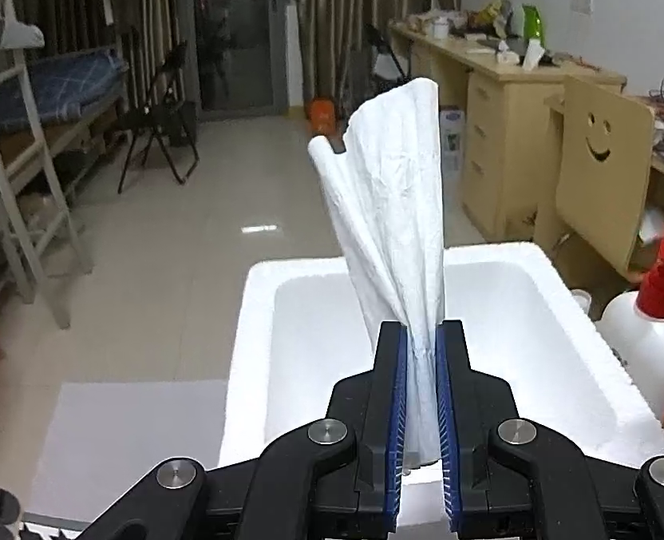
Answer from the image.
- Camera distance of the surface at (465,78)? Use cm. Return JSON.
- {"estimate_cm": 226}
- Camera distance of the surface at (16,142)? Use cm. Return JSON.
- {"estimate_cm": 200}
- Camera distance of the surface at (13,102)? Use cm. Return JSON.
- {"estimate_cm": 240}
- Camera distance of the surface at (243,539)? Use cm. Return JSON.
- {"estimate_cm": 6}
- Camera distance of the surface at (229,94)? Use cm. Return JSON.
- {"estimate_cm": 364}
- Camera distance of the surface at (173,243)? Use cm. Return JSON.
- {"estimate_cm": 214}
